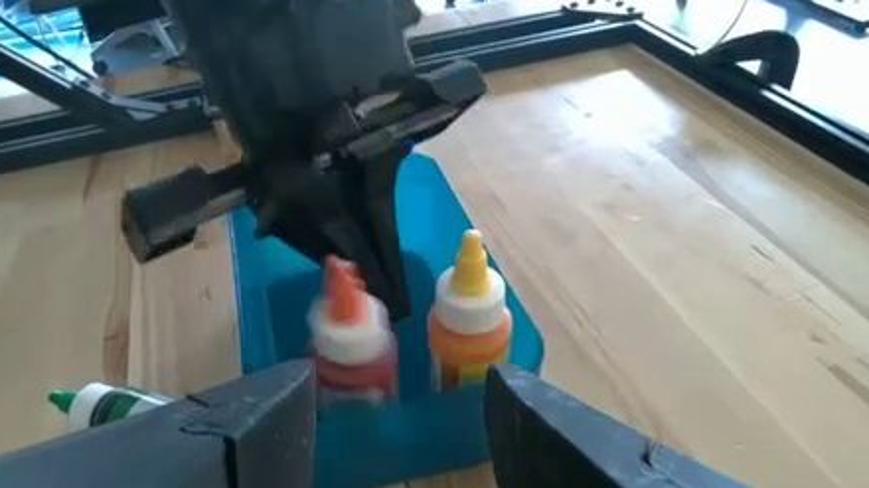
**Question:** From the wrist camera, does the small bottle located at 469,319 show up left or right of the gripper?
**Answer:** I'd say right.

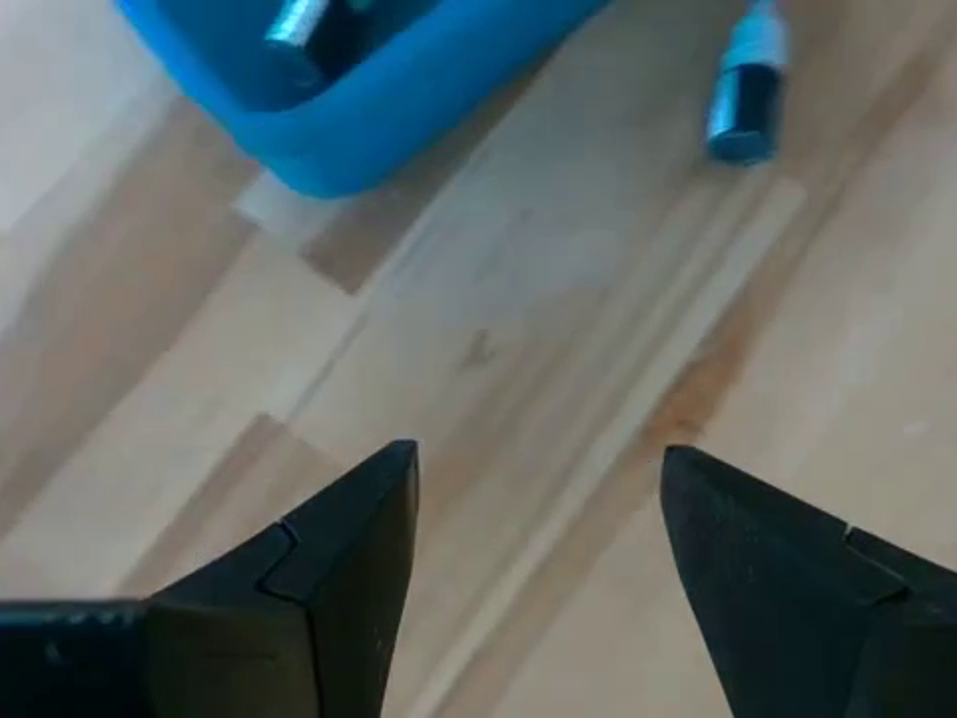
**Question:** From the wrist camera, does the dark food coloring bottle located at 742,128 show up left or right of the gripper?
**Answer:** I'd say right.

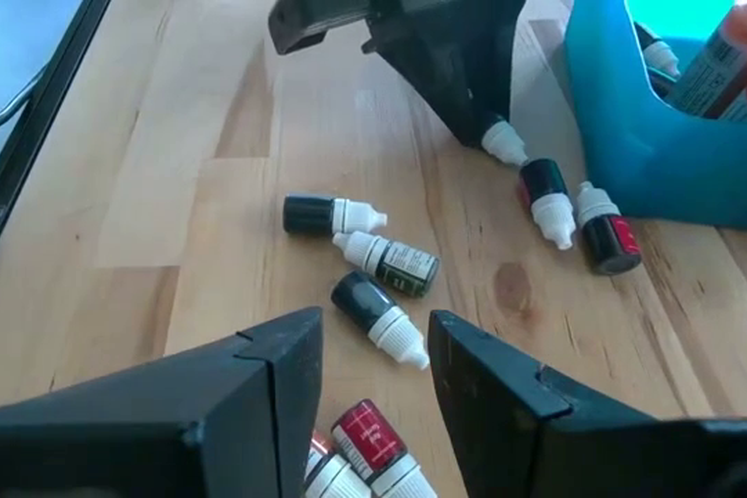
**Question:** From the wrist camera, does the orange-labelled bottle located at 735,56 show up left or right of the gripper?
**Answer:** I'd say right.

